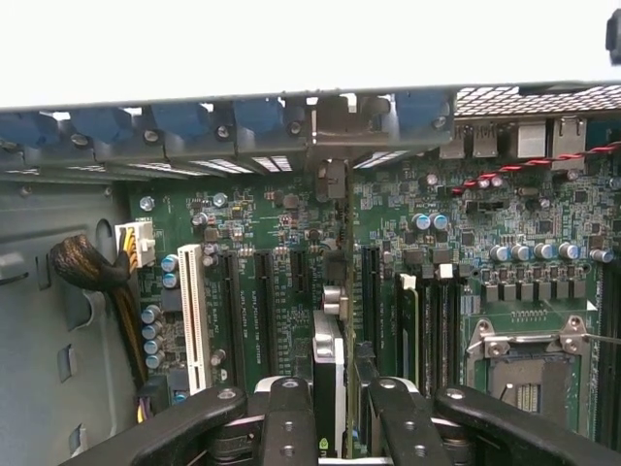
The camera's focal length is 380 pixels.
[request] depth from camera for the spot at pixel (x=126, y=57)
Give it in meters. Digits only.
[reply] 0.065
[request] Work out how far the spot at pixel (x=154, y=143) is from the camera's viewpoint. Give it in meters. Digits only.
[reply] 0.107
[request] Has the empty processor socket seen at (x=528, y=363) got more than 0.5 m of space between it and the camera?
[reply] no
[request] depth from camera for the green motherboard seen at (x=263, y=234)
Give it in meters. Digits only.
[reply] 0.220
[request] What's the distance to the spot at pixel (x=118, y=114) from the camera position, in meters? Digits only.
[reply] 0.096
